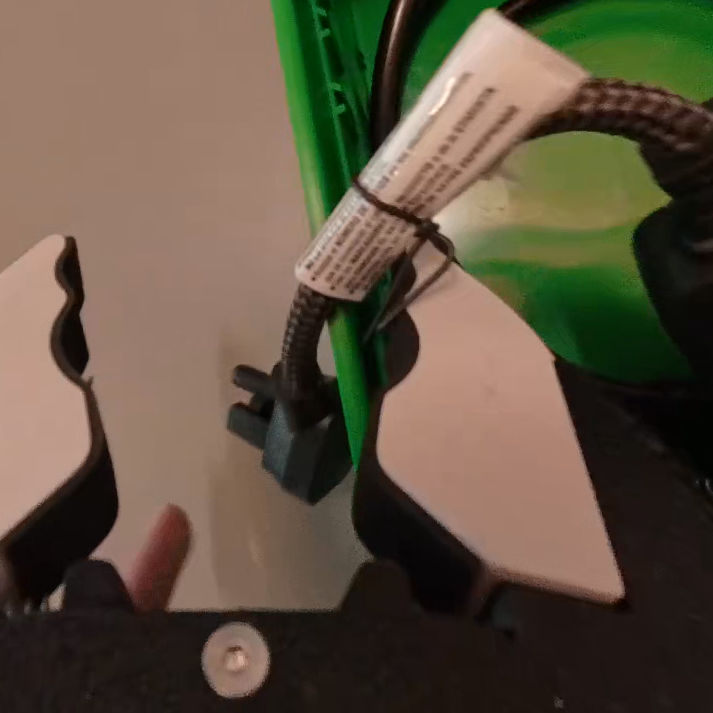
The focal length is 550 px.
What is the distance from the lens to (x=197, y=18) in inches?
8.99

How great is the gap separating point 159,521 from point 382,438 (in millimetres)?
195

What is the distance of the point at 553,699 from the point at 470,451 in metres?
0.03

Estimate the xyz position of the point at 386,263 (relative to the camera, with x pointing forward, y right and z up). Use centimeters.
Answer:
(11.1, 0.5, 1.9)

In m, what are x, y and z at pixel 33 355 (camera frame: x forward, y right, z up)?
(0.079, -0.052, 0.000)

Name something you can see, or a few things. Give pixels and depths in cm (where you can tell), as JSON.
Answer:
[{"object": "pale table", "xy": [11, 124], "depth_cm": 24.3}, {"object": "braided cord", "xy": [634, 118]}, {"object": "green bin", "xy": [294, 54], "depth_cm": 12.2}, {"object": "white label", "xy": [436, 153], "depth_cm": 9.2}]

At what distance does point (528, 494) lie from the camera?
0.08 metres

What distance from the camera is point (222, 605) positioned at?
0.24 meters

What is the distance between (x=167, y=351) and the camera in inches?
9.35

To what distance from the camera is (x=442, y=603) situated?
0.251ft

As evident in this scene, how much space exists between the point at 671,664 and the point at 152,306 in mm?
219

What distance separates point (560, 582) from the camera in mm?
69

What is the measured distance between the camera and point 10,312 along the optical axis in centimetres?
8.6

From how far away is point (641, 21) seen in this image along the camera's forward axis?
0.680 feet
